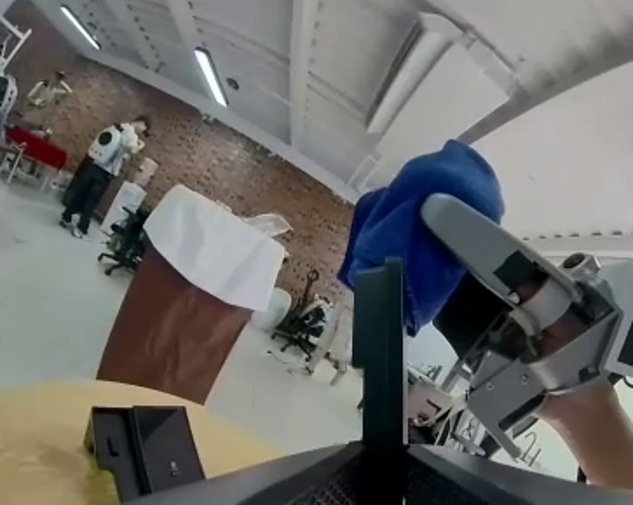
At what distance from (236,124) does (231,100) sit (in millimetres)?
410

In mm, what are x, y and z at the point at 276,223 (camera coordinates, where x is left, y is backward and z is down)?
(205, -1407, -149)

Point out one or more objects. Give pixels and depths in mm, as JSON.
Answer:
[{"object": "telephone", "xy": [381, 443], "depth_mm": 82}, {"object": "black stand", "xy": [147, 446], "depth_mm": 226}]

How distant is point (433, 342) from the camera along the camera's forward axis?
3626 mm

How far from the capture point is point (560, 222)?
2101 millimetres

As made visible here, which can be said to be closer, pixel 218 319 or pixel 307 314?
pixel 218 319

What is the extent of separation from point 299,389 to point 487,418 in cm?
272.2

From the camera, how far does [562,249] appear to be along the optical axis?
215.5 centimetres

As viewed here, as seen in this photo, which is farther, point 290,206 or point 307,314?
point 290,206

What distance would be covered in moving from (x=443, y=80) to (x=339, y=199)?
3.04 meters

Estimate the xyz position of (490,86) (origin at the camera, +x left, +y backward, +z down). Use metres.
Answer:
(-0.999, -1.362, -1.120)

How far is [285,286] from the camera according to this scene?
4.26 m

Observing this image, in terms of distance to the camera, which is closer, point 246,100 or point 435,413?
point 435,413

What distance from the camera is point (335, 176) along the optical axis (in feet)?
16.01

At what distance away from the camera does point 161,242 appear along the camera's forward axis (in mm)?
762

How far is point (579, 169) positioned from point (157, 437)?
278.3 cm

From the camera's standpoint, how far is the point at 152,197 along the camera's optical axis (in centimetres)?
423.5

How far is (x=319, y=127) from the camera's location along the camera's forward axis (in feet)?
12.92
